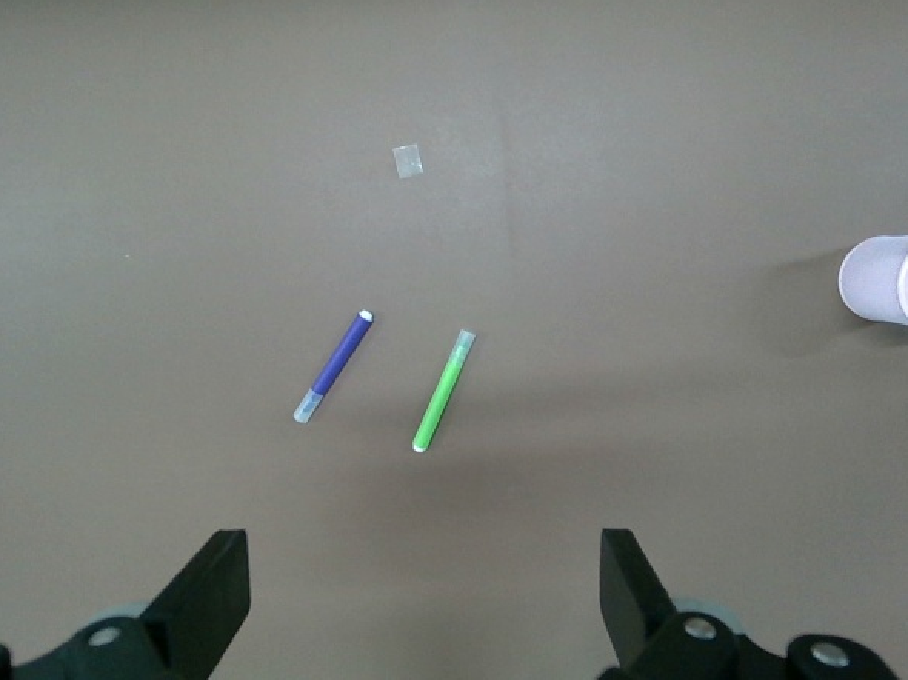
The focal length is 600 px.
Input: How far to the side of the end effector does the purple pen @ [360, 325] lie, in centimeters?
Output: left 9.2 centimeters
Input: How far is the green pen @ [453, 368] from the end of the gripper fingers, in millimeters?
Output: about 429 millimeters
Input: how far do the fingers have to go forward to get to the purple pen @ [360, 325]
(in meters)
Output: about 0.431 meters
